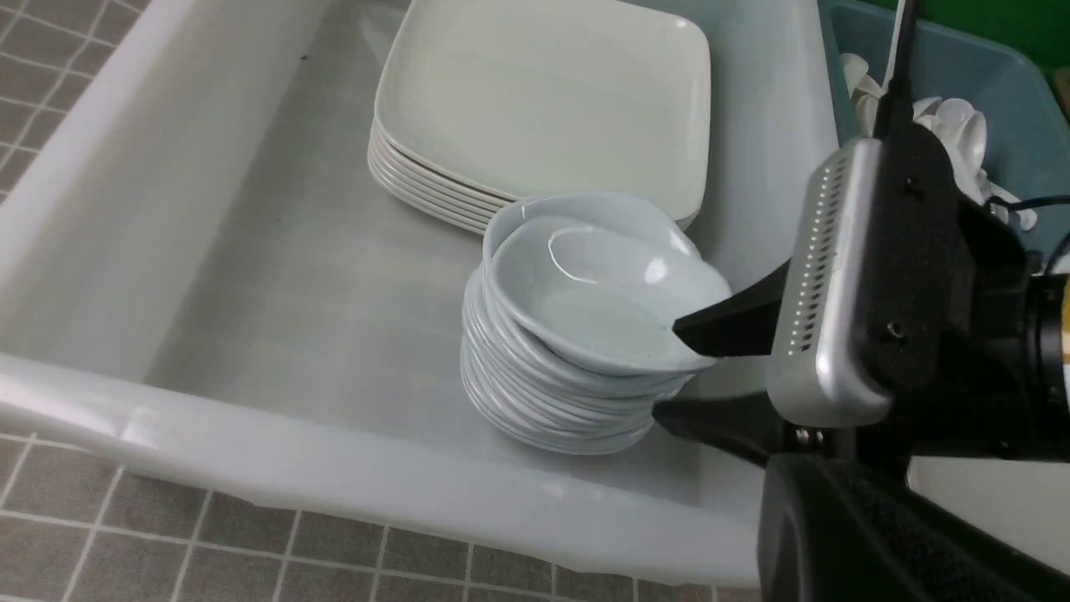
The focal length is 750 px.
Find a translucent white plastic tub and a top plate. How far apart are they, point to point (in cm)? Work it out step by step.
Translucent white plastic tub: pixel (231, 289), depth ≈ 48.1 cm
Top plate: pixel (544, 94), depth ≈ 56.8 cm
Difference across the image ≈ 24.9 cm
Depth difference = 56.8 - 48.1 = 8.7 cm
Distance = √(difference across the image² + depth difference²) = √(24.9² + 8.7²) = 26.4 cm
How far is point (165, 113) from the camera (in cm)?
40.6
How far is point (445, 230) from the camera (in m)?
0.548
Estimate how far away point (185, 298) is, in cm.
46.9
